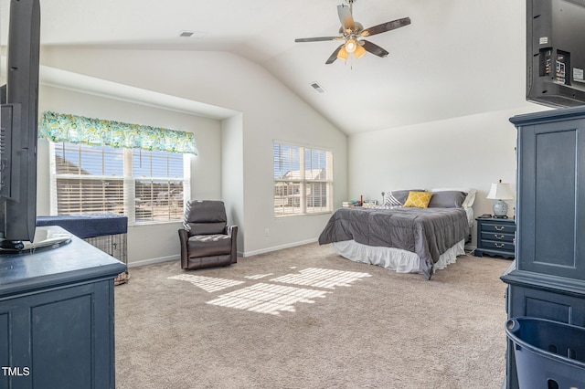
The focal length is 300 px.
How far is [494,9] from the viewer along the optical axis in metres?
3.33

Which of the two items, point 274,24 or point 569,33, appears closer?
point 569,33

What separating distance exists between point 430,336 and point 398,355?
0.41m

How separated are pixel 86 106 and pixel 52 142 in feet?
2.03

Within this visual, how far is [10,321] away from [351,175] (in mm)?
6616

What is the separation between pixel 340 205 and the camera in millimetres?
6816

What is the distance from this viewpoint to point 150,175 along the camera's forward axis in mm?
4578

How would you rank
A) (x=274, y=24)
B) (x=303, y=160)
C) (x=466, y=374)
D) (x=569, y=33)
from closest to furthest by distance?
(x=569, y=33), (x=466, y=374), (x=274, y=24), (x=303, y=160)

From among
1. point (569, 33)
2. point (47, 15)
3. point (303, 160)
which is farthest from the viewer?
point (303, 160)

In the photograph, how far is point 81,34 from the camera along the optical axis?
3.02 meters

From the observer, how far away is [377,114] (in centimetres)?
588

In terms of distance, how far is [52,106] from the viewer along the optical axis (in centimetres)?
367

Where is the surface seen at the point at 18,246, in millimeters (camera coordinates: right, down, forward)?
(-982, 185, 1080)

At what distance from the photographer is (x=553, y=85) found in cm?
116

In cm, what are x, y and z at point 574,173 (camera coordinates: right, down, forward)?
(98, -7, 104)

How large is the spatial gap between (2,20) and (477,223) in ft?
20.0

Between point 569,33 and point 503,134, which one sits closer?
point 569,33

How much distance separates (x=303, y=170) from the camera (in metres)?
6.06

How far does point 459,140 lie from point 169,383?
5.61 meters

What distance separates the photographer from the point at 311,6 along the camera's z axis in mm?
3584

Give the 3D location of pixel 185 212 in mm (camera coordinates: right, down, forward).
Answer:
(-1684, 279, 4719)

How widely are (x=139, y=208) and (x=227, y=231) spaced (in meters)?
1.34
